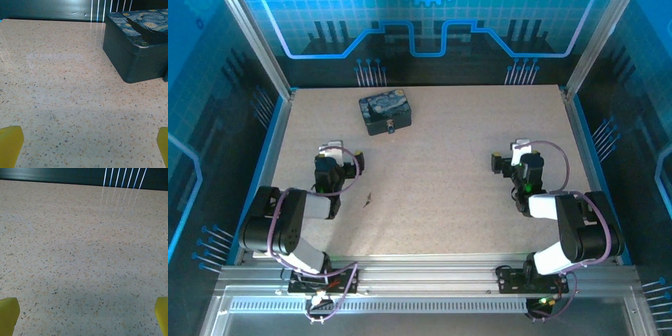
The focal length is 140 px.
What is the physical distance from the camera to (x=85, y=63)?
27.4 centimetres

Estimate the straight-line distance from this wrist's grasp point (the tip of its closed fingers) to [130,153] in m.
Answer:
0.097

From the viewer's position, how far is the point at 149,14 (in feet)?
0.861

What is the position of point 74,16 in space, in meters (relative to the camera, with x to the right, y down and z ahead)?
(-0.029, -0.208, 0.420)

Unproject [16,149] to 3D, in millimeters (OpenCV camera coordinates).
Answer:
(-44, 43, 90)

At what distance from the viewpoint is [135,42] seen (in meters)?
0.190

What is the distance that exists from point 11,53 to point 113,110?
24.7cm

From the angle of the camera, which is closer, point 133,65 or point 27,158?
point 27,158

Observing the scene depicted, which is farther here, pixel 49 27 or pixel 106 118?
pixel 49 27

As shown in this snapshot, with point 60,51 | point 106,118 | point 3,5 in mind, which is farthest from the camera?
point 3,5

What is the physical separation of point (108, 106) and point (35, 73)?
145mm

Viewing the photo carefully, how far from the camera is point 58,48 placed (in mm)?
311

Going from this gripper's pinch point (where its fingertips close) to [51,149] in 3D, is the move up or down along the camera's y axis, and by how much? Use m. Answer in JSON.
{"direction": "down", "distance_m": 0.044}

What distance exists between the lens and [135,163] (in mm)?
152

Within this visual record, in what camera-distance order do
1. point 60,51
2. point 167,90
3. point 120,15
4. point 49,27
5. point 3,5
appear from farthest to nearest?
point 3,5 > point 49,27 > point 60,51 > point 120,15 > point 167,90

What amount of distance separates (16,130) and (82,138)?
0.100m

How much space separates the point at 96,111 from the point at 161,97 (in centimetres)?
10.9

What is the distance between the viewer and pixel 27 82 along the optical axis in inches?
9.36

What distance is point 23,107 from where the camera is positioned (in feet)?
0.665

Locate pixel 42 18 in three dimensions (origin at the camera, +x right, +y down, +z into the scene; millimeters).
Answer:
(-131, -207, 432)

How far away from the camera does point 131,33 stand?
0.678 feet

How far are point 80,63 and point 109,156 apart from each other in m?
0.176

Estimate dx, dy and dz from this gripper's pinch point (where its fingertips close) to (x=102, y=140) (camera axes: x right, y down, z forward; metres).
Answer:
(0.020, 0.037, 0.077)

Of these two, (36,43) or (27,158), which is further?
(36,43)

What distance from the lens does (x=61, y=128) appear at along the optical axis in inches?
7.13

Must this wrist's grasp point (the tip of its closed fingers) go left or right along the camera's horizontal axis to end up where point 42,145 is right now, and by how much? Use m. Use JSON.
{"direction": "left", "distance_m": 0.055}

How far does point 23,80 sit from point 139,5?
0.375 m
